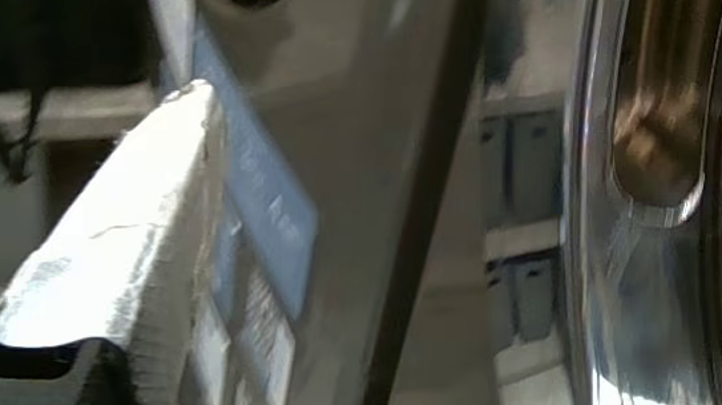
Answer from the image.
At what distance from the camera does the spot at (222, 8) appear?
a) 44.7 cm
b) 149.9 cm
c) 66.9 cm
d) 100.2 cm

c)

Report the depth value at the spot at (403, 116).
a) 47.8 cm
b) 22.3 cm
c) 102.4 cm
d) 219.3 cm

a)

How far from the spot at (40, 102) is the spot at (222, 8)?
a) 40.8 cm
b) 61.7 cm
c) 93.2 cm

b)

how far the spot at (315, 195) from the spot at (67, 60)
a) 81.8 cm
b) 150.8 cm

a)

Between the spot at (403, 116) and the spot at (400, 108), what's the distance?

0.5 cm

